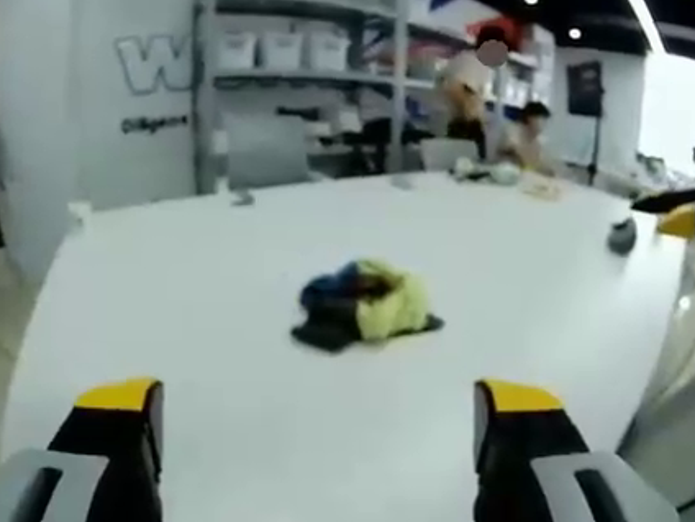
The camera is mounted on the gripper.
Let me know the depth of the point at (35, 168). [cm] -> ~165 cm
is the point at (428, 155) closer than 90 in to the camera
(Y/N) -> Y
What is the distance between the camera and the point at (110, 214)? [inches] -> ~35 in
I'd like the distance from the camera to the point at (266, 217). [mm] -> ~912 mm
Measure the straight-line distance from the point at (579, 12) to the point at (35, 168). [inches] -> ~253 in
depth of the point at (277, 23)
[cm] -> ~238 cm
